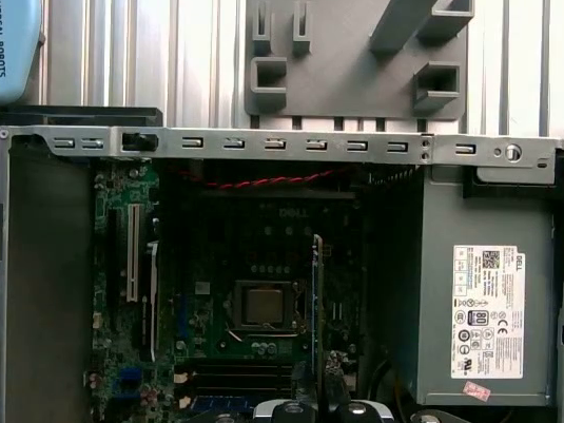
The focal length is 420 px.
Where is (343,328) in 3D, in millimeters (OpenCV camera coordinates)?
(56, 107, 380)

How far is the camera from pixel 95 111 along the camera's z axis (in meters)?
0.259

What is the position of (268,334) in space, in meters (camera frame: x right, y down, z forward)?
(-0.012, 0.111, 0.376)

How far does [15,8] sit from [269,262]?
0.308m

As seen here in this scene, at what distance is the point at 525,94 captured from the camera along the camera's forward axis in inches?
15.50

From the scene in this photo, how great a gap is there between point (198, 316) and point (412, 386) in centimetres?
20.4

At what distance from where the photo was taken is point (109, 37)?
0.395m

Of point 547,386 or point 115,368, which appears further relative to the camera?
point 115,368

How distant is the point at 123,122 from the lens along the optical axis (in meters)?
0.244

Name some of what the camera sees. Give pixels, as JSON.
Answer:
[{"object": "ram", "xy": [316, 285]}]

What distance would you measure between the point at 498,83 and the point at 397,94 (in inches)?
3.89

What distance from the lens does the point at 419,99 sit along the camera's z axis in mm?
372

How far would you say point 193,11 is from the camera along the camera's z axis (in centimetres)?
39.5

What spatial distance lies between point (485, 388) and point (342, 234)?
0.578 feet

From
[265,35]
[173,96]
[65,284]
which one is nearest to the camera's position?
[65,284]

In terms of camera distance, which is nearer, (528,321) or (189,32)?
(528,321)

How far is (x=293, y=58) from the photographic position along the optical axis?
39.0 cm

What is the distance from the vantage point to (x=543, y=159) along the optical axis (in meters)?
0.225
